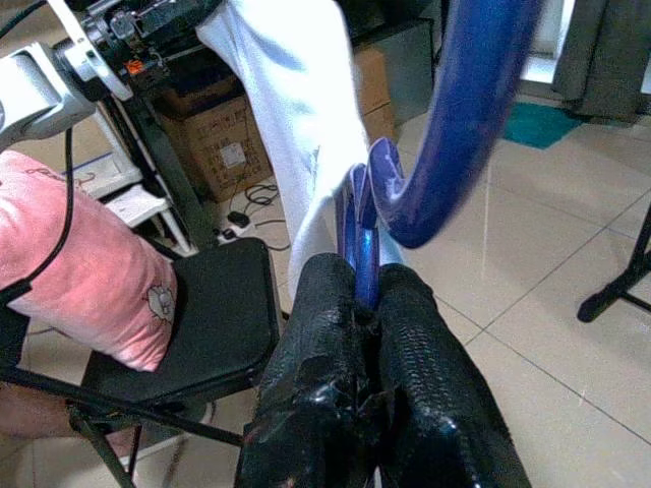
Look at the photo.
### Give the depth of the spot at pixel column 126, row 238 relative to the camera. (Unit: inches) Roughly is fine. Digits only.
30

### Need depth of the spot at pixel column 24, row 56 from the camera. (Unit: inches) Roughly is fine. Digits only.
12

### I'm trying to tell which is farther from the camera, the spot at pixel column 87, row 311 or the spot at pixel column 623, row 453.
spot at pixel column 623, row 453

